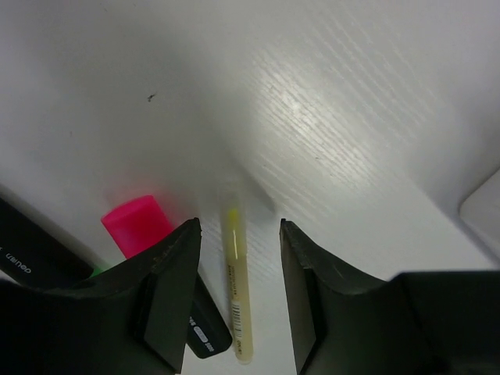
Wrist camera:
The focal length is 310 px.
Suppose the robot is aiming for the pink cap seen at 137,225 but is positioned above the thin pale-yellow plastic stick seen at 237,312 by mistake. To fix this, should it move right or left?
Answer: left
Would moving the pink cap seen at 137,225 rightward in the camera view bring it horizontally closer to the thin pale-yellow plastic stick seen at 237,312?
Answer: yes
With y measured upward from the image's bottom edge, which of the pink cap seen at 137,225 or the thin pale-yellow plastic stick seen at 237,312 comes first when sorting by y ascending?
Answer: the thin pale-yellow plastic stick
